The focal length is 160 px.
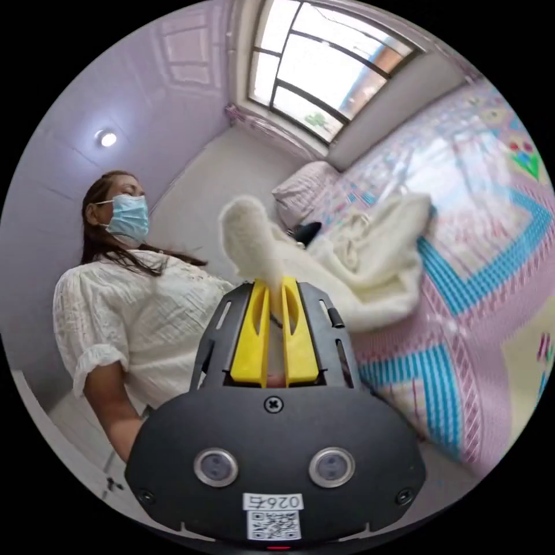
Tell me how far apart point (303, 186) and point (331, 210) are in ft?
4.108

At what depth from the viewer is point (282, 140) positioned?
215.9 cm

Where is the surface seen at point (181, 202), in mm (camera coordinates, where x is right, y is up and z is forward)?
(-1825, 1502, 2539)

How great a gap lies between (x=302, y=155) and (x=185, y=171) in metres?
2.217

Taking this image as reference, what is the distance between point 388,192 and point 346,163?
82.57 inches

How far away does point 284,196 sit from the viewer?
2302 millimetres

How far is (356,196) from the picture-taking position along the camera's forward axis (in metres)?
0.920

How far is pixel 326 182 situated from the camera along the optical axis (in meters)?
2.194

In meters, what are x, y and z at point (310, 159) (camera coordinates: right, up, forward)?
(0.542, 2.082, 2.267)

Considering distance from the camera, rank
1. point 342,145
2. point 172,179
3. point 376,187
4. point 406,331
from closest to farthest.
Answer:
point 406,331 < point 376,187 < point 342,145 < point 172,179

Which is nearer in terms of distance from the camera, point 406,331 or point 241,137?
point 406,331

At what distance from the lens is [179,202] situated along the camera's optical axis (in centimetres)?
253.3

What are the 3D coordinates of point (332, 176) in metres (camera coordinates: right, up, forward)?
(0.857, 1.688, 2.185)

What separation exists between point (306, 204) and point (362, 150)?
1180 mm

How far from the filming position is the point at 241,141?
93.69 inches

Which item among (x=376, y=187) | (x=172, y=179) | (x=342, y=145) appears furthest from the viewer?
(x=172, y=179)

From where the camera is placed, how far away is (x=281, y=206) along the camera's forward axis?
2405 millimetres

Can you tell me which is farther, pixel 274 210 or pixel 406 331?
pixel 274 210

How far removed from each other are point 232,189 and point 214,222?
681 millimetres

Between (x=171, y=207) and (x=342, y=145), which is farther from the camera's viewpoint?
(x=171, y=207)

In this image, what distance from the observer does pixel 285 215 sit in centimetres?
251.3

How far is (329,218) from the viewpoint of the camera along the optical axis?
115.6 cm

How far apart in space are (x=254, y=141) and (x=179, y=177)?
158.3 cm
